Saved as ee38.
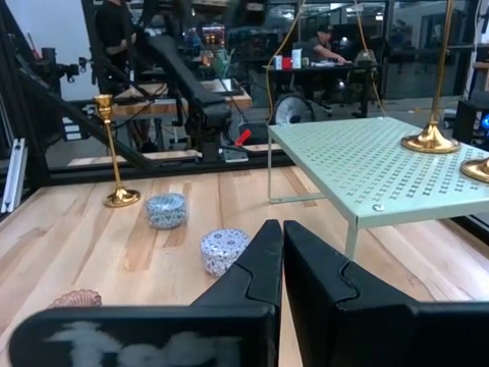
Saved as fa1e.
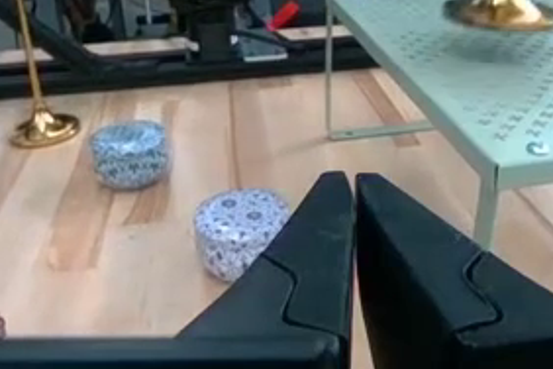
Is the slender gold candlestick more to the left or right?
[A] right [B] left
[B]
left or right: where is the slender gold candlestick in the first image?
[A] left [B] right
[A]
